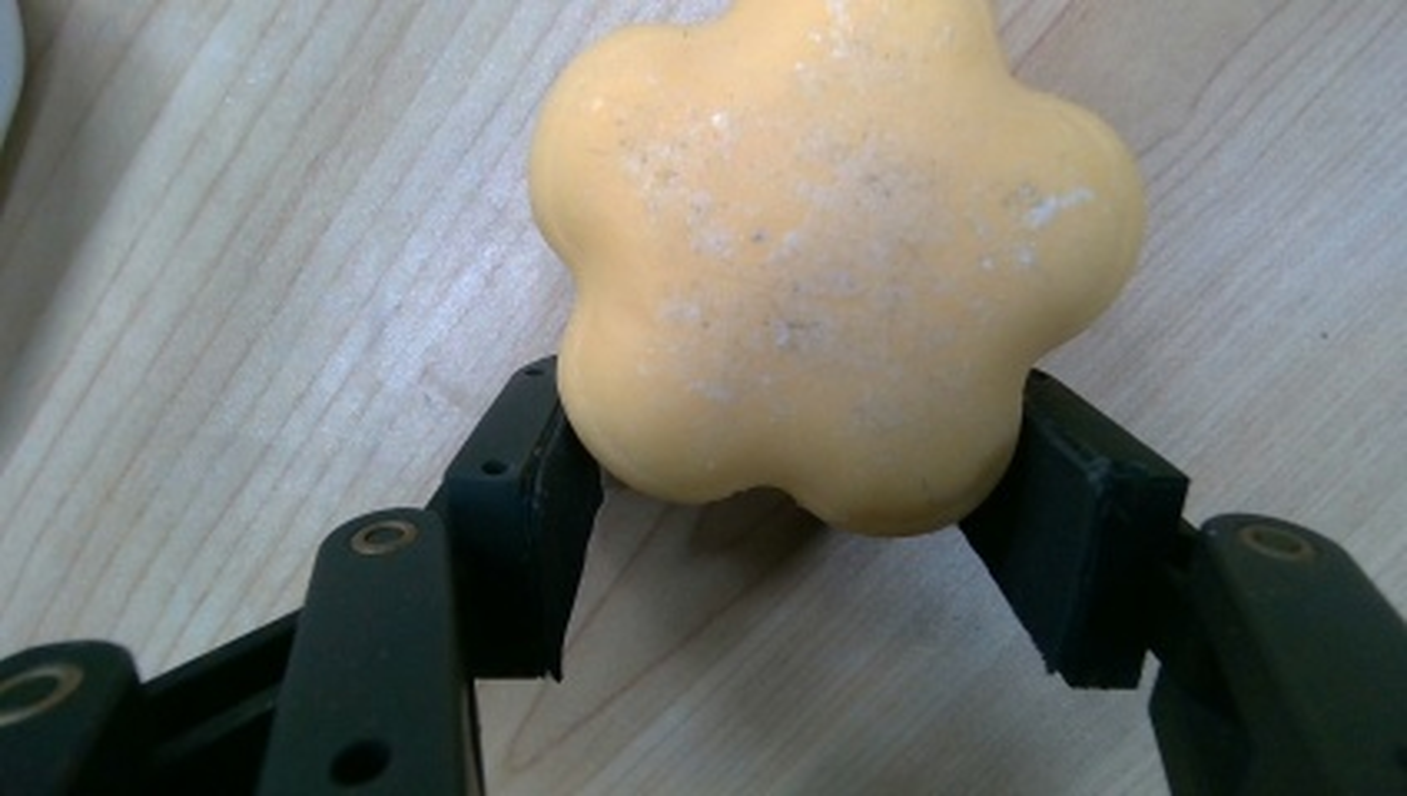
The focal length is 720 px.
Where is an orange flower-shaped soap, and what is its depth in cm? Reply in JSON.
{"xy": [837, 213], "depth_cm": 6.2}
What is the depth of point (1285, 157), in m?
0.098
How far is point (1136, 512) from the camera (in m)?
0.066
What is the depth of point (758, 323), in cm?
6.5
